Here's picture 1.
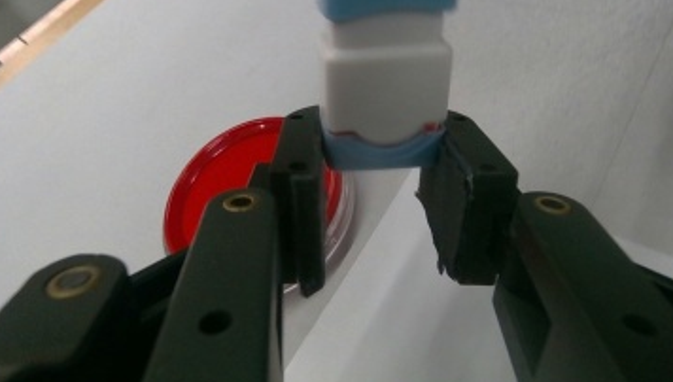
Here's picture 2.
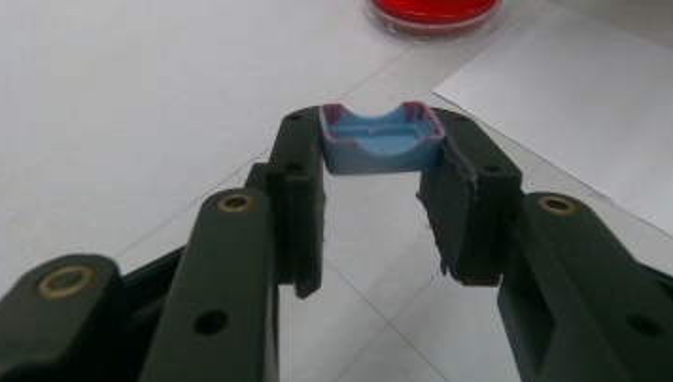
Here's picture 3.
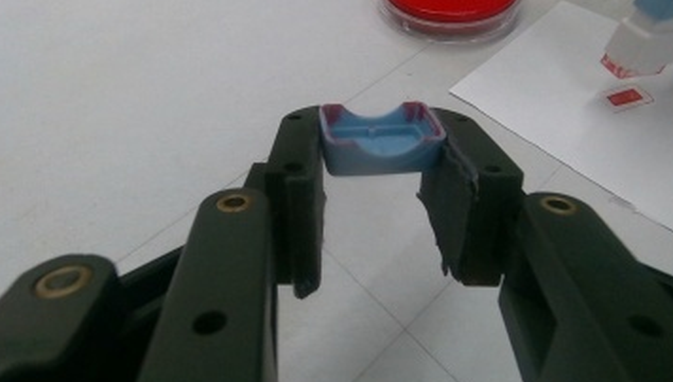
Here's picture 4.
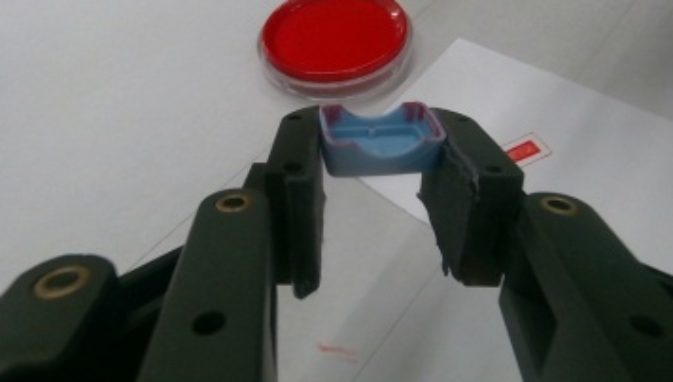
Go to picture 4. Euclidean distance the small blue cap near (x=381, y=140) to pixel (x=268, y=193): 2.4 centimeters
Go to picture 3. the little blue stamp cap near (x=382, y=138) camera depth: 7.9 centimeters
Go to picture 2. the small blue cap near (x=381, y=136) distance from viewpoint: 8.6 centimeters
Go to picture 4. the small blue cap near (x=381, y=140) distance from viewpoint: 8.1 centimeters
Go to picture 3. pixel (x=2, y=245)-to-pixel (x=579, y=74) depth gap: 2.9 centimeters
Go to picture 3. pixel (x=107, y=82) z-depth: 22.0 centimeters
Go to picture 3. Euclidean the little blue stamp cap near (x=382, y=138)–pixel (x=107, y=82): 19.9 centimeters
